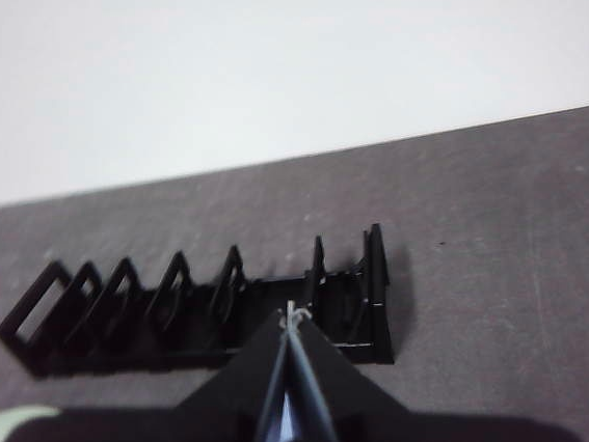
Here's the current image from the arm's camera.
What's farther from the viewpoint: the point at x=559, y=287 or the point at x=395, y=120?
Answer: I think the point at x=395, y=120.
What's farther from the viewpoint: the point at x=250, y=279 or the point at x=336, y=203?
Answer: I think the point at x=336, y=203.
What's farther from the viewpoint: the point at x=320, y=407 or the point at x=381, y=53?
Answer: I think the point at x=381, y=53.
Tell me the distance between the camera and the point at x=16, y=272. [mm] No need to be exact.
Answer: The camera is 720 mm from the point at x=16, y=272.
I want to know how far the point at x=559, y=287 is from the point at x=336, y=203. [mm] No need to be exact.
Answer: Best guess: 307 mm.
